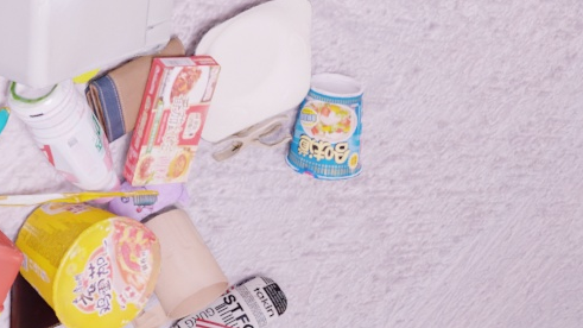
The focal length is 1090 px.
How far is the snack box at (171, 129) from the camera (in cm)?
119.0
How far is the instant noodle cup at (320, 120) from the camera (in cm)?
133.7
